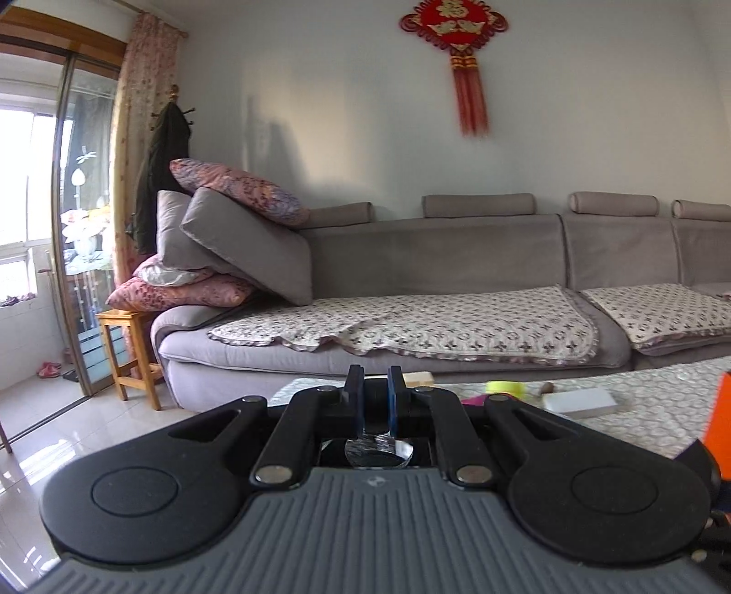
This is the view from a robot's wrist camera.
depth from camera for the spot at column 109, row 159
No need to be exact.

I'd estimate 1.1 meters.

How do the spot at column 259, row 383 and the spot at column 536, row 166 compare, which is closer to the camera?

Should be the spot at column 259, row 383.

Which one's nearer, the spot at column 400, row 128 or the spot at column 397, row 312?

It looks like the spot at column 397, row 312 is nearer.

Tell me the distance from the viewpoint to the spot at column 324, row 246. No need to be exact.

It's roughly 1.4 meters from the lens.

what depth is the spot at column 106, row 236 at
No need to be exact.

Roughly 1.2 meters from the viewpoint.

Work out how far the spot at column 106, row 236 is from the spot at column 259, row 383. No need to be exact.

My estimate is 1.2 meters.

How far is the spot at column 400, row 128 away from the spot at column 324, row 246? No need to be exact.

Roughly 0.6 meters.

